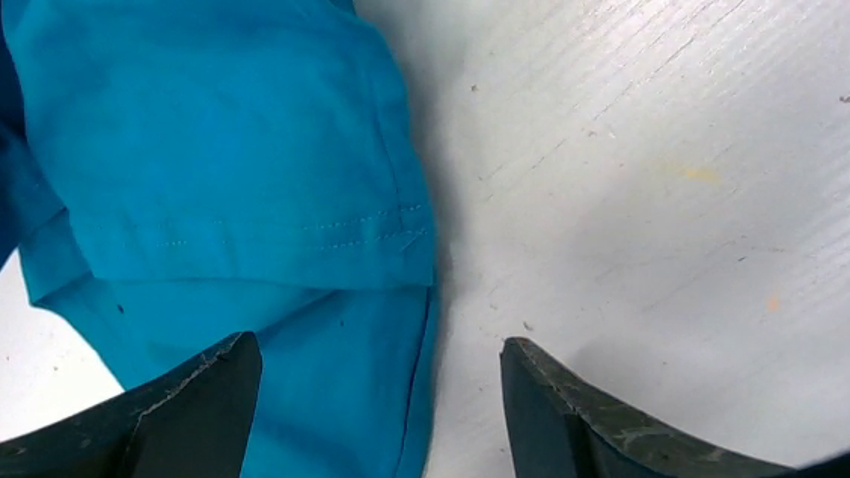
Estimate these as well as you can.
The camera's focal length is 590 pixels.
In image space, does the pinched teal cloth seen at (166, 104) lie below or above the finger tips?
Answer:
above
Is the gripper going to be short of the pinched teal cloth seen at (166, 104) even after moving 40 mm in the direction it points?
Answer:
yes
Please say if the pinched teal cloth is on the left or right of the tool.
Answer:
left
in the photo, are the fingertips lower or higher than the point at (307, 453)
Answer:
higher
